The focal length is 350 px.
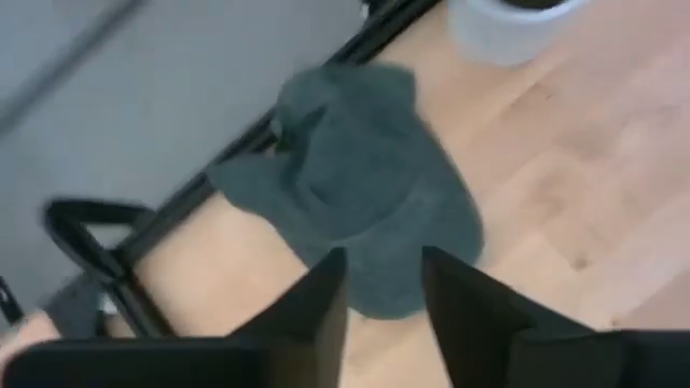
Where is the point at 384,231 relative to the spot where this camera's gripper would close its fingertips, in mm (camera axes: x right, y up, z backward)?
(19, -7, -164)

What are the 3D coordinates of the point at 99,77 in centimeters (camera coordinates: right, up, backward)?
(-83.2, 40.5, -115.9)

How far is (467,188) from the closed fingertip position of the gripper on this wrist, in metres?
0.212

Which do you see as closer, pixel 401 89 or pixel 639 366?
pixel 639 366

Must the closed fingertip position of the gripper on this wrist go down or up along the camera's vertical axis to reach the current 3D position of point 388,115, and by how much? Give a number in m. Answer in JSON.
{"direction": "up", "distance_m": 0.089}

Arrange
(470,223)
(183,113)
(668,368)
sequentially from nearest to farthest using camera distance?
(668,368) < (470,223) < (183,113)

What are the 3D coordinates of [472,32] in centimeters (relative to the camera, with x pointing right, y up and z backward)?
(9.4, 12.4, -26.2)

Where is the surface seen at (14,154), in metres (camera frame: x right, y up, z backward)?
(-1.132, 0.146, -1.174)

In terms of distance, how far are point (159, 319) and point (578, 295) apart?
1.187 ft

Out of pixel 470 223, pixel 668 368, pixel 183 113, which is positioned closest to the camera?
pixel 668 368

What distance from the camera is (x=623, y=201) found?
11.20 inches

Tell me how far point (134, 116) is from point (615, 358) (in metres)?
1.334

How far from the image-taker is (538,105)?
0.983ft

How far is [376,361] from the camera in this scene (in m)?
0.296

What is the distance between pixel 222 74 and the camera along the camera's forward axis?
1086mm

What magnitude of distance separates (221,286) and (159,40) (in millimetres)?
1131

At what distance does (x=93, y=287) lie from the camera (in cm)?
30.8

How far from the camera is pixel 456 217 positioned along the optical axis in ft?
0.917

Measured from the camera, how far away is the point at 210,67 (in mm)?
1095

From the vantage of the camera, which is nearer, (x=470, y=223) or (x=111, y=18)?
(x=470, y=223)

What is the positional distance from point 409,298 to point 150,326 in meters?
0.227

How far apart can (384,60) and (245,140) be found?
14.7cm

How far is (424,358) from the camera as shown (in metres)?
0.292

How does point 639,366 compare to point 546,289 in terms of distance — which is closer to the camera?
point 639,366

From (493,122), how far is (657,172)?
136 millimetres

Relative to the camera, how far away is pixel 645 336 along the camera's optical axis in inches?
1.36

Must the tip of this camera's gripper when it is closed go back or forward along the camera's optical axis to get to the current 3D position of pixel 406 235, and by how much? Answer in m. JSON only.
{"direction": "forward", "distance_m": 0.163}
